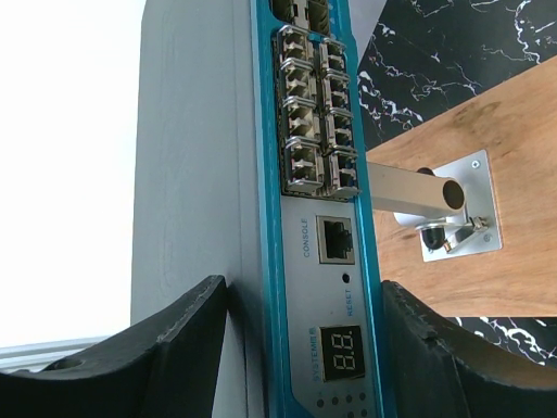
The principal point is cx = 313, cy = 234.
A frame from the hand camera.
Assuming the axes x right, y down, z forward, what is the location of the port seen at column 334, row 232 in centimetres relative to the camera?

(0.7, 0.0, 13.1)

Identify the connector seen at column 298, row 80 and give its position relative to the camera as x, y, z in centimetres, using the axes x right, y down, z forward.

(-0.5, -4.6, 12.7)

